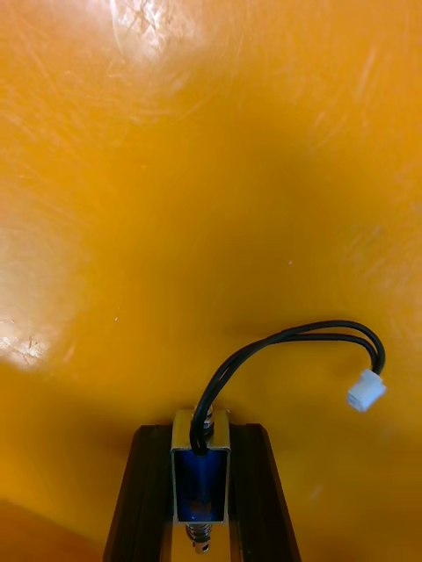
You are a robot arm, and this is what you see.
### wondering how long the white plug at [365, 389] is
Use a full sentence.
Based on the photo, the length of the white plug at [365, 389] is estimated at 1.2 cm.

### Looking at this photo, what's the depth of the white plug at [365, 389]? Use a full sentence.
The distance between the lens and the white plug at [365, 389] is 9.3 cm.

